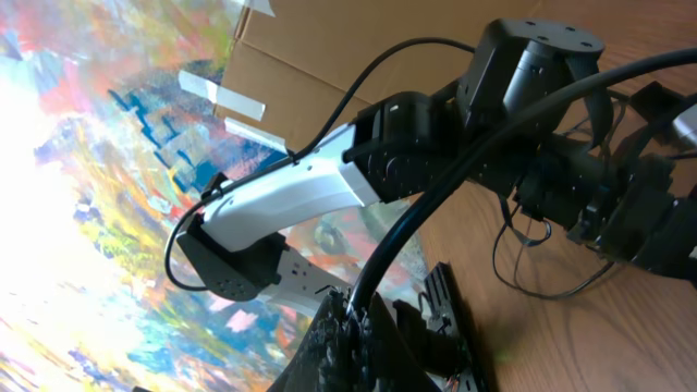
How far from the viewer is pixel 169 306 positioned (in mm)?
1240

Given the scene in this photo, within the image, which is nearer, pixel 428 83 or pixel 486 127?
pixel 486 127

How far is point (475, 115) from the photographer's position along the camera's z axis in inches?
9.33

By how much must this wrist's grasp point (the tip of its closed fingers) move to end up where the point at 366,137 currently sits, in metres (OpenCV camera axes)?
(0.017, -0.079, 0.178)

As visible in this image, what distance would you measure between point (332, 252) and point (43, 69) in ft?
3.060

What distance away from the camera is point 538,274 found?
500 millimetres

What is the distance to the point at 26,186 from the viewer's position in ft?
3.320

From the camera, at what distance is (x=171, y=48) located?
0.853m

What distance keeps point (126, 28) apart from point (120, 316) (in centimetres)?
98.5

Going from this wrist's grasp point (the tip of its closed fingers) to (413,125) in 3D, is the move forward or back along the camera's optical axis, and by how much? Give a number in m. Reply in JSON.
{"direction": "forward", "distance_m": 0.161}

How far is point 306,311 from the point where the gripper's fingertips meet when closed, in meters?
0.361

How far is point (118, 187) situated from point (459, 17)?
102.0 cm

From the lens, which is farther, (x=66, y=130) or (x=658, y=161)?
(x=66, y=130)

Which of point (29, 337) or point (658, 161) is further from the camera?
point (29, 337)

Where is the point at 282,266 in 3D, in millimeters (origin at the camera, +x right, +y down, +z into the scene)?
(-74, 85, 417)

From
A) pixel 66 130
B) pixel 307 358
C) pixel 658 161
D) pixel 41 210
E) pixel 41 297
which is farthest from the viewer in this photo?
pixel 41 297

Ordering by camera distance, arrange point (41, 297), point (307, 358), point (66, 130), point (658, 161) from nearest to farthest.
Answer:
point (307, 358) < point (658, 161) < point (66, 130) < point (41, 297)

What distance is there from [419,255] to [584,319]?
30.37 inches

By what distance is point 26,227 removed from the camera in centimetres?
107.7

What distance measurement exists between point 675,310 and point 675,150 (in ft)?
0.638

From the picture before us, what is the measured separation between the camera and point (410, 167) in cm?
25.2

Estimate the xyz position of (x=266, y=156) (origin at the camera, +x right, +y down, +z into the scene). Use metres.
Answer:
(-0.219, -0.106, 0.983)

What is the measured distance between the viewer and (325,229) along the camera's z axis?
1.154 metres

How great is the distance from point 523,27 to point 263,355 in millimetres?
1418

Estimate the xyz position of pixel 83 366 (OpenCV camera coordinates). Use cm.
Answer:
(-104.2, 68.5, 139.2)

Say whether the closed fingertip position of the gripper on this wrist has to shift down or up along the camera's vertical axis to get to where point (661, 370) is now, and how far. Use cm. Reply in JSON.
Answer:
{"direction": "down", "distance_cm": 12.9}

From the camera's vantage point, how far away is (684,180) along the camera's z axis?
1.217ft
